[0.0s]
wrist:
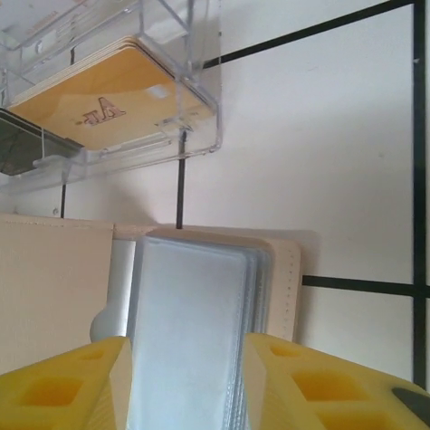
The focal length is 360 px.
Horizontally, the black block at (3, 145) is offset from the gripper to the left.
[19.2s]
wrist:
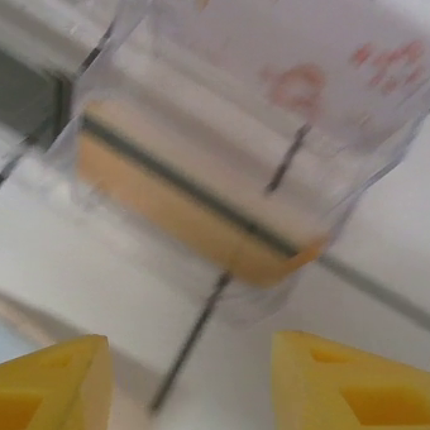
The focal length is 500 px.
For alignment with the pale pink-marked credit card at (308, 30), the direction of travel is right.
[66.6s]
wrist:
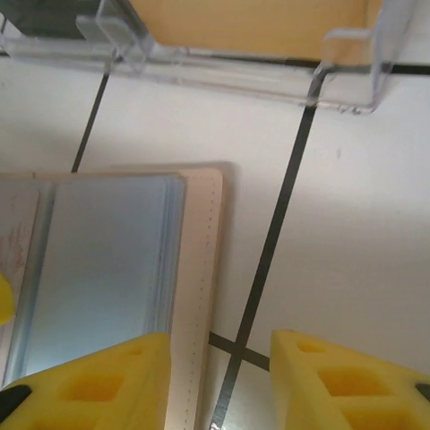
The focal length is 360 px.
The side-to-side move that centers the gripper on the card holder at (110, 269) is 0.04 m left.
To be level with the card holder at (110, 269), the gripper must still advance 0.04 m.
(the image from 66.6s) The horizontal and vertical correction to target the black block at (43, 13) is 0.08 m left and 0.09 m up.
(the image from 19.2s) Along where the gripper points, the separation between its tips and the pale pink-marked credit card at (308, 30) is 0.08 m.
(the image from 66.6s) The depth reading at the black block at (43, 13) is 0.17 m.
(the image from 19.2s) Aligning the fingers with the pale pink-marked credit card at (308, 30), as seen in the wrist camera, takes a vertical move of 0.05 m up.
